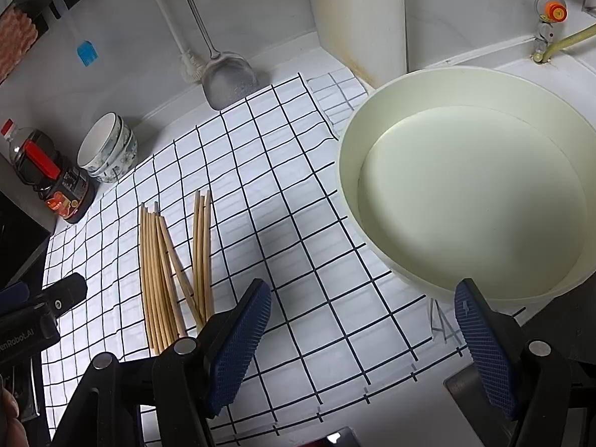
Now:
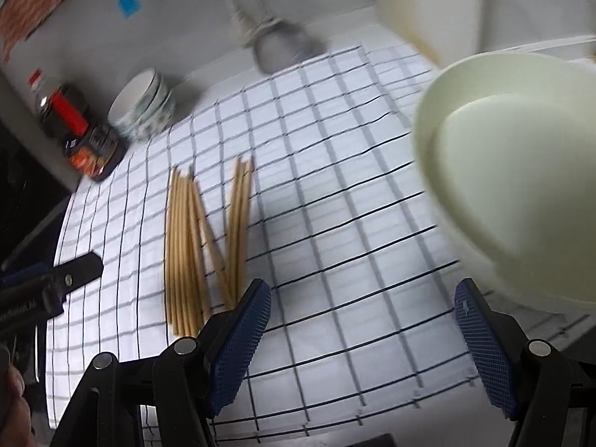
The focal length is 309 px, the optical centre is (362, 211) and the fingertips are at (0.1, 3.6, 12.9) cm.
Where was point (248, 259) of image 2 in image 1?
[212, 285]
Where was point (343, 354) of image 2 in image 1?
[300, 361]
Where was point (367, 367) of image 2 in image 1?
[321, 371]
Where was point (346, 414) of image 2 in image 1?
[307, 413]
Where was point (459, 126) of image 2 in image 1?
[388, 146]
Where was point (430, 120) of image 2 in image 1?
[358, 145]
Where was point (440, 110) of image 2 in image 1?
[368, 134]
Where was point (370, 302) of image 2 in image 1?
[317, 314]
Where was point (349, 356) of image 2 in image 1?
[304, 362]
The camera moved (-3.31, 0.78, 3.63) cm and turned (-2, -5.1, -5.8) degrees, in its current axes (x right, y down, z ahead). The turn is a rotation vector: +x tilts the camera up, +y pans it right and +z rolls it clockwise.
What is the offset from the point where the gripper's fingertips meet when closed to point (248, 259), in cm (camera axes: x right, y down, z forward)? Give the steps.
Same point in image 1: (212, 285)
Lens distortion: too large to triangulate
Depth ~ 30.0 cm
Right of the camera ~ -11.7 cm
Down from the camera ~ 4.9 cm
From the fingertips = (right, down, depth) - fingertips = (-11.7, 4.9, 30.0) - (0.1, 3.6, 12.9) = (-11.8, 1.3, 17.1) cm
Between the fingers? no
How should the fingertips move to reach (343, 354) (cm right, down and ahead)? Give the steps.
Same point in image 1: (300, 361)
Lens distortion: too large to triangulate
Depth ~ 23.7 cm
Right of the camera ~ -1.6 cm
Down from the camera ~ 11.9 cm
From the fingertips = (right, down, depth) - fingertips = (-1.6, 11.9, 23.7) - (0.1, 3.6, 12.9) = (-1.7, 8.3, 10.8) cm
Between the fingers? no
